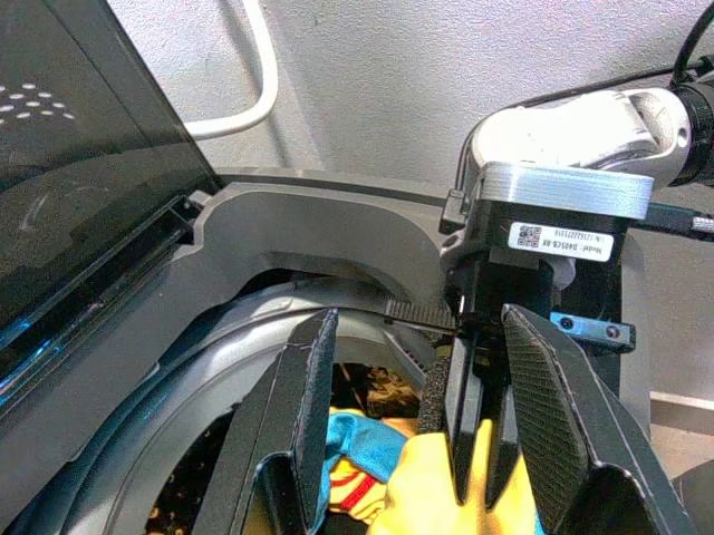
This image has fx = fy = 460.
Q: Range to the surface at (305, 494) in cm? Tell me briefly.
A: Around 8 cm.
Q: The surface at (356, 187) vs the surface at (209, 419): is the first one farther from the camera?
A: No.
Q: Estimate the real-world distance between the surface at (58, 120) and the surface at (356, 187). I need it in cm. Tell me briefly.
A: It comes to 23 cm.
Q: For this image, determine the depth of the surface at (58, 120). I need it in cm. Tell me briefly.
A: Maybe 34 cm.
